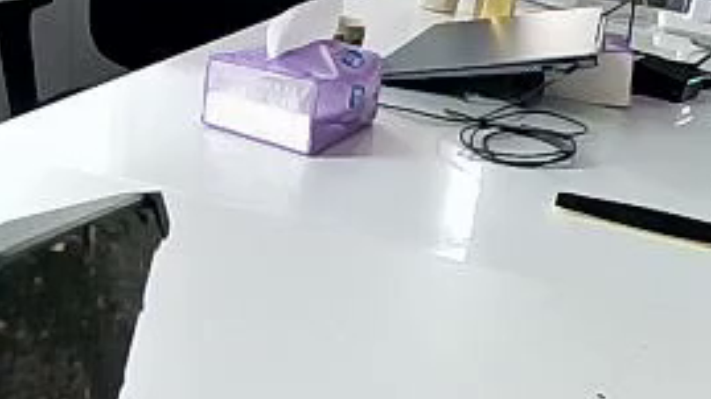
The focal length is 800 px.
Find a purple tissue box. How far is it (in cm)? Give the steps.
Location: (297, 101)
Edges: (207, 85), (375, 103)
Span in the image = √((375 − 207)² + (103 − 85)²) = 169 px
Real span ≈ 13.2 cm
Depth = focal length × real span / span in the image = 800 × 13.2 / 169 = 62.5 cm
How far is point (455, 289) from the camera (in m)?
0.442
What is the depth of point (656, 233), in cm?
56.1
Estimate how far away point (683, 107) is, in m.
0.907
